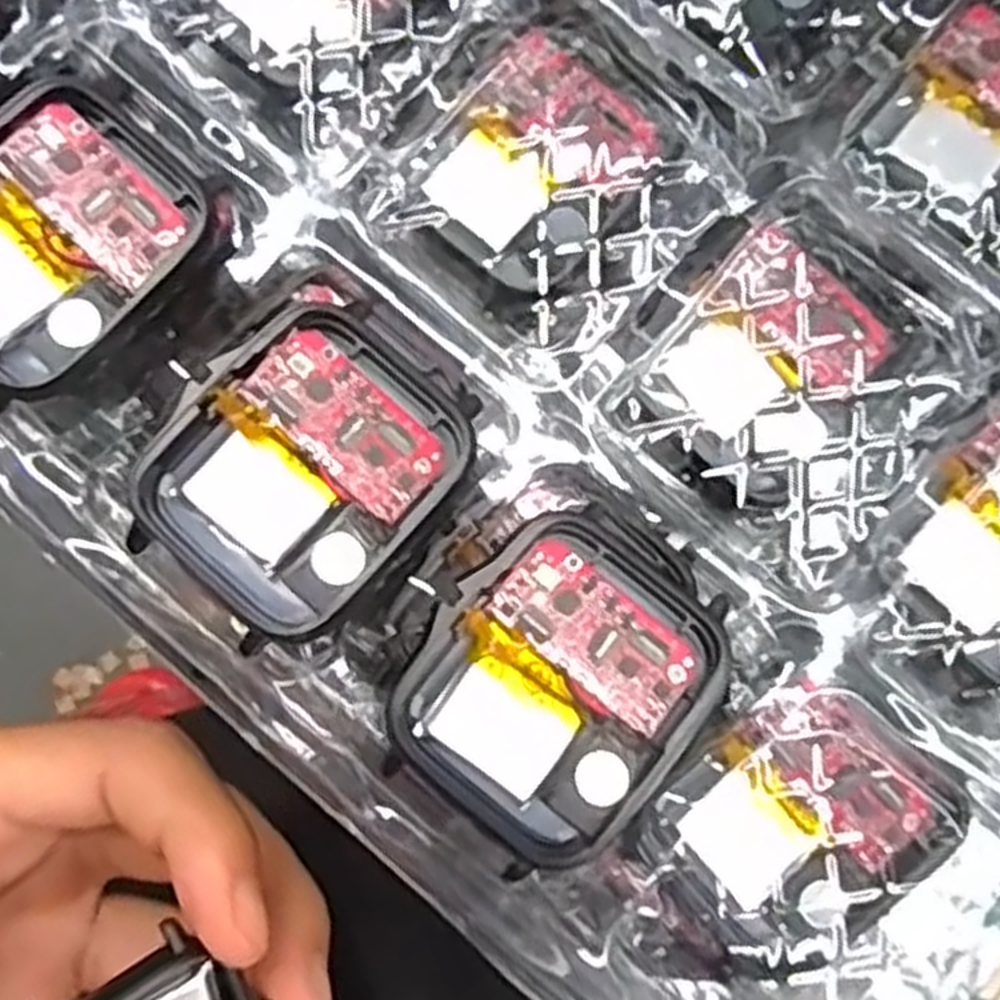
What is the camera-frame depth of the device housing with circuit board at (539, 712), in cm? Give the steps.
Edges: (656, 566), (454, 802)
Real size parallel to the image plane ≈ 4.5 cm
Size in the image = √((656 − 454)² + (802 − 566)²) = 311 px
Focal length ≈ 1040 px
Distance from the camera = focal length × real size / size in the image = 1040 × 4.5 / 311 = 15.0 cm
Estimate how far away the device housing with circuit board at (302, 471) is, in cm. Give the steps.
Edges: (398, 353), (199, 583)
Real size parallel to the image plane ≈ 4.4 cm
Size in the image = √((398 − 199)² + (583 − 353)²) = 304 px
Distance from the camera = focal length × real size / size in the image = 1040 × 4.4 / 304 = 15.1 cm
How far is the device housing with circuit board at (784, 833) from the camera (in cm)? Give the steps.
Edges: (677, 944), (894, 727)
Real size parallel to the image plane ≈ 4.7 cm
Size in the image = √((894 − 677)² + (944 − 727)²) = 307 px
Distance from the camera = focal length × real size / size in the image = 1040 × 4.7 / 307 = 15.9 cm
